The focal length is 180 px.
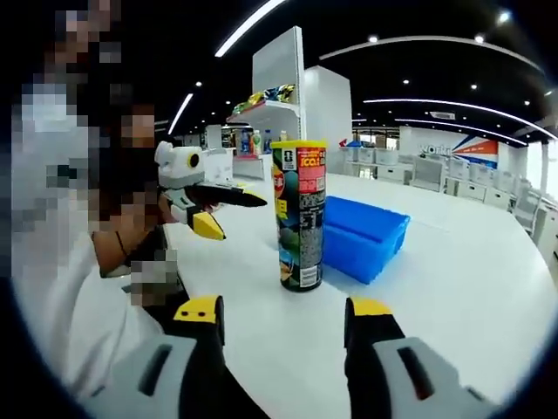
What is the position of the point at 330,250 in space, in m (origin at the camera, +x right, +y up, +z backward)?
(0.071, -0.066, -0.298)

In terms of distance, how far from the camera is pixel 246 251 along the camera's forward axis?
37.3 centimetres

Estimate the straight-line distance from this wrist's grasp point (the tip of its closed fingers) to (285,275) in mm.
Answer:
135

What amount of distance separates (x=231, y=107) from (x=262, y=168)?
4740mm

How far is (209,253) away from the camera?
0.362 m

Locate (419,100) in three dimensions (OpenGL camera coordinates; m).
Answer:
(3.439, 2.867, -3.235)

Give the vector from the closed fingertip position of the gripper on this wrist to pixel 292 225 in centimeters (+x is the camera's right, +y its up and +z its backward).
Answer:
(-0.6, 3.7, -8.8)

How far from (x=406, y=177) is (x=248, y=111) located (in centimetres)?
206.6

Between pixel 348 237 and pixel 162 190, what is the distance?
1.021 ft

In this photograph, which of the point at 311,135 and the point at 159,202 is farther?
the point at 311,135

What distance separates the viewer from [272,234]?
0.448 meters

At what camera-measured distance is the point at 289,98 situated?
1206 mm

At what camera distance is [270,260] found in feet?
1.120

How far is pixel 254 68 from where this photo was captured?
147.6 centimetres

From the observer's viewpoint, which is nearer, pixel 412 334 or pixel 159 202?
pixel 412 334

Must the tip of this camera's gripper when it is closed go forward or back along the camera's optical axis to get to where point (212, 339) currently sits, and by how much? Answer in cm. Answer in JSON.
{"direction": "back", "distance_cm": 6.8}

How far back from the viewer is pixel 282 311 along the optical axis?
222mm

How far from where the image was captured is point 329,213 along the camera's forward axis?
0.482 meters

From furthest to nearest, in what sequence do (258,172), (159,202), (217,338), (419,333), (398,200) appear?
1. (258,172)
2. (398,200)
3. (159,202)
4. (419,333)
5. (217,338)

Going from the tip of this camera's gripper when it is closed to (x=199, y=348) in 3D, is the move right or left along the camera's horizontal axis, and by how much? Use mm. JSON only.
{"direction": "left", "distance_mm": 46}

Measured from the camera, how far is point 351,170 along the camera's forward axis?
2665 millimetres

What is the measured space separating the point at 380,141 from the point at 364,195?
5.681 m

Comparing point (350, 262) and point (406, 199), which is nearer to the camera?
point (350, 262)

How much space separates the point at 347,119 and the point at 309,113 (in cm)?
90.5

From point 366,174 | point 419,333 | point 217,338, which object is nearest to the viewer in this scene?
point 217,338

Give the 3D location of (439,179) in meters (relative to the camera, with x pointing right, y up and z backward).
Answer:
(1.818, 0.372, -1.629)

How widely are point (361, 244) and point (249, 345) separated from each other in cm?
19.9
